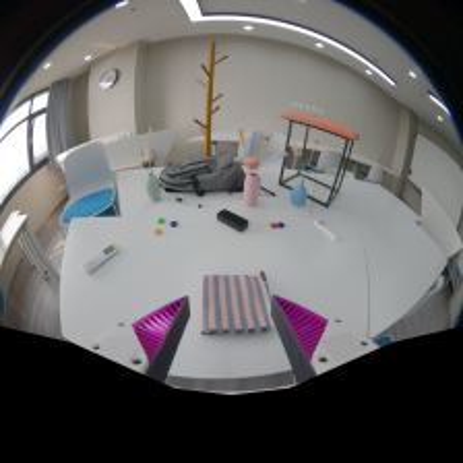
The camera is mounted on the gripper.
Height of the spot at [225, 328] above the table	23 millimetres.
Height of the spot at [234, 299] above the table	16 millimetres.
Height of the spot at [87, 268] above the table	25 millimetres.
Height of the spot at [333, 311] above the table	0 millimetres.
